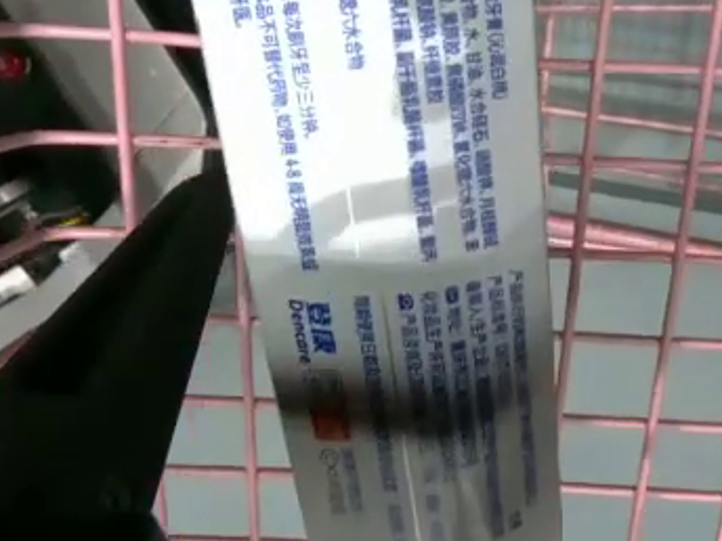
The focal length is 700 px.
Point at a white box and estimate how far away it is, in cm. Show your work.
Pixel: (383, 154)
Endpoints: (235, 215), (545, 193)
Span in pixels = √((545 - 235)² + (215 - 193)²) = 311 px
Real span ≈ 4.0 cm
Distance = focal length × real span / span in pixels = 700 × 4.0 / 311 = 9.0 cm
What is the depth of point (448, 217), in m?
0.088
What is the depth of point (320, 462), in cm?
10.0
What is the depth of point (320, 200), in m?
0.087
